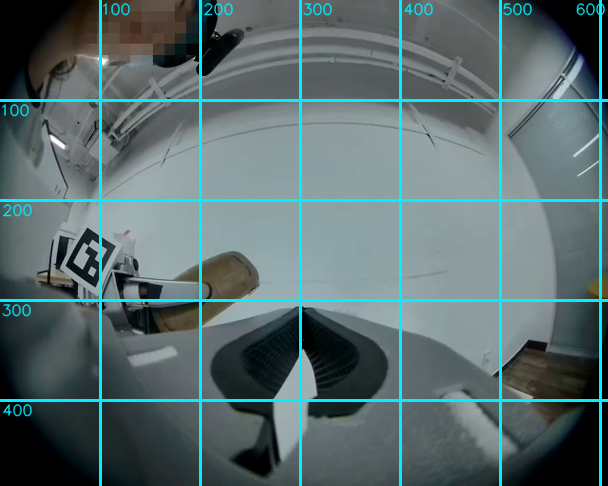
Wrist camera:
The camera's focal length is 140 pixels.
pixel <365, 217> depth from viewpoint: 67.6 centimeters
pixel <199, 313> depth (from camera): 15.6 centimeters
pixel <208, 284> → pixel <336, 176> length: 76.8 centimeters
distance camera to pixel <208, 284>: 17.2 centimeters
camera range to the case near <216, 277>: 18.2 centimeters
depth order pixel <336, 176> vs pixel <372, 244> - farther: Pixel <336, 176>
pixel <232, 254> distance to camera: 20.8 centimeters
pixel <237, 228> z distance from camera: 71.7 centimeters
